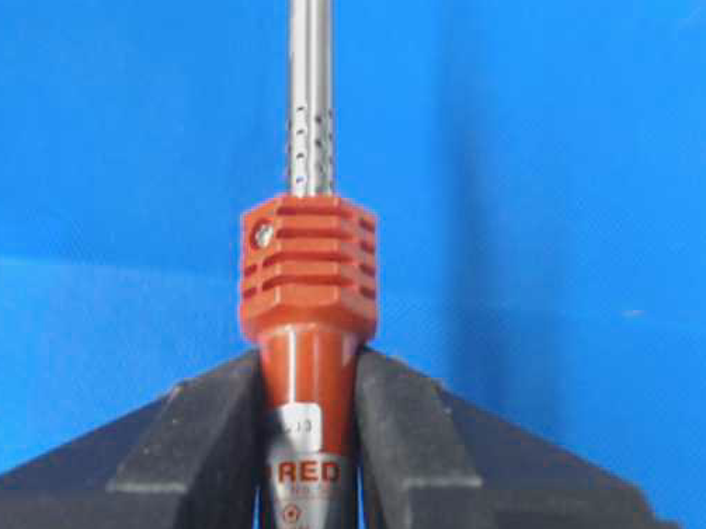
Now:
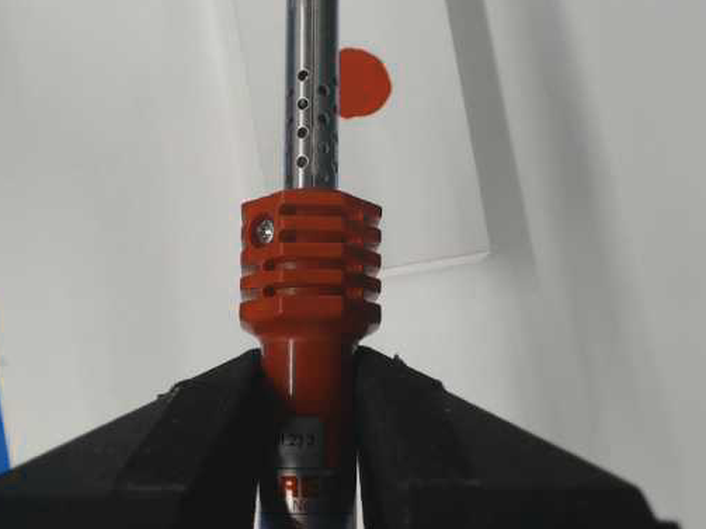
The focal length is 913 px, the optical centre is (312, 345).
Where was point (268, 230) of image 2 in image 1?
moved
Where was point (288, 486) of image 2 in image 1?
moved
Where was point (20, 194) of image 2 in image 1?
out of view
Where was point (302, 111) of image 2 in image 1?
moved
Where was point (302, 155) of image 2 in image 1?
moved
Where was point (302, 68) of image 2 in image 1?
moved
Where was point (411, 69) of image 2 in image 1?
out of view
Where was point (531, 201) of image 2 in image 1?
out of view
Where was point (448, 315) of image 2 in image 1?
out of view
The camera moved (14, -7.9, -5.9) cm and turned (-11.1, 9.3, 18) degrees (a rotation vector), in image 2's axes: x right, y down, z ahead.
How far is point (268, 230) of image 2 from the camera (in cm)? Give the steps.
Same point in image 1: it moved, so can't triangulate
Estimated depth ≈ 15.4 cm
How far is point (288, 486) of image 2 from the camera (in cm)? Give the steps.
Same point in image 1: it moved, so can't triangulate
Estimated depth ≈ 14.6 cm
